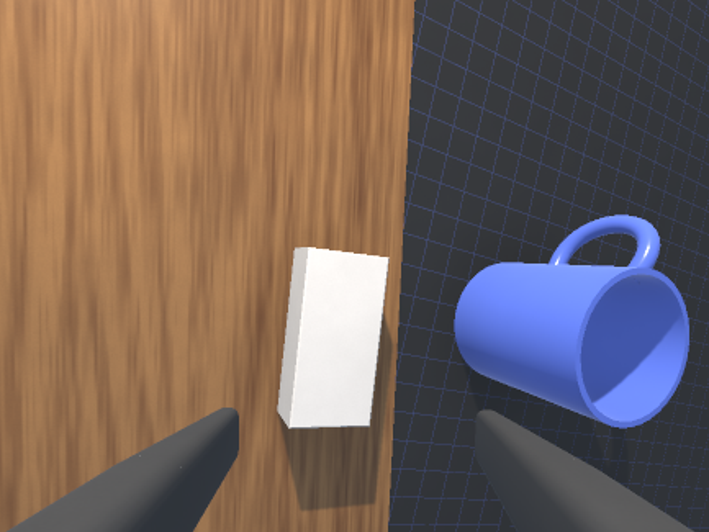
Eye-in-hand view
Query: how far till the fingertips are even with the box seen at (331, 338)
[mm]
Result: 66 millimeters
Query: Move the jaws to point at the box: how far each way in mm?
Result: left 13 millimeters, up 23 millimeters
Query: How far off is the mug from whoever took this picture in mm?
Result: 216 millimeters
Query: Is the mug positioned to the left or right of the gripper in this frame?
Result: right
